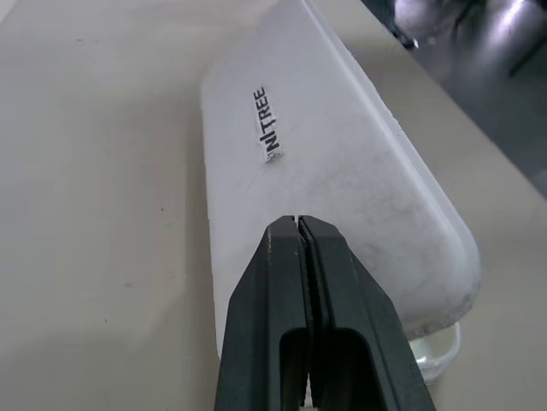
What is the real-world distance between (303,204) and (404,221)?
34mm

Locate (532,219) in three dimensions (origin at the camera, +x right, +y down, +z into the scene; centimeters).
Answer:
(13.7, 0.7, 17.4)

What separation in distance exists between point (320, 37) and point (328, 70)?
2.3cm

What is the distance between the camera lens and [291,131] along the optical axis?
0.13 meters

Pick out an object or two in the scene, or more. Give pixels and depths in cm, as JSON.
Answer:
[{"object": "lettering", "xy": [269, 133], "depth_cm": 13.8}]

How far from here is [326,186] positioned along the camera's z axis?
0.352 ft

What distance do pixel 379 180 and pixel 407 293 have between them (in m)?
0.03

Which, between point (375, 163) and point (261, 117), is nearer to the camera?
point (375, 163)

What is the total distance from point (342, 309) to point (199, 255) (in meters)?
0.11

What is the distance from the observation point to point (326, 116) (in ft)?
0.39

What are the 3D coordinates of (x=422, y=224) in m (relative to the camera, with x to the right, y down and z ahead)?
(0.038, 0.005, 0.084)

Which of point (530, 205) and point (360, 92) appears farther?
point (530, 205)

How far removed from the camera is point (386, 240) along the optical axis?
0.288ft

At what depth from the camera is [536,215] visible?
176 millimetres

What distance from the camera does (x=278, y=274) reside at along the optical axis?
68 millimetres

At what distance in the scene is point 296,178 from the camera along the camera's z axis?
4.62 inches

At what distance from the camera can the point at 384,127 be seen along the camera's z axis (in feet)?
0.34

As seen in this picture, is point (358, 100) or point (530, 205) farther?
point (530, 205)
